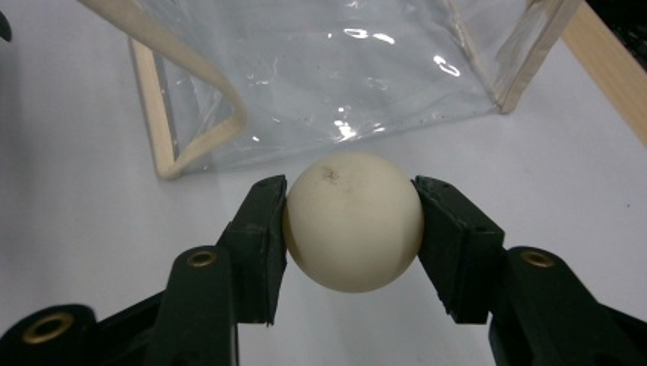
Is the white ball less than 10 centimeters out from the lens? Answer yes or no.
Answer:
yes
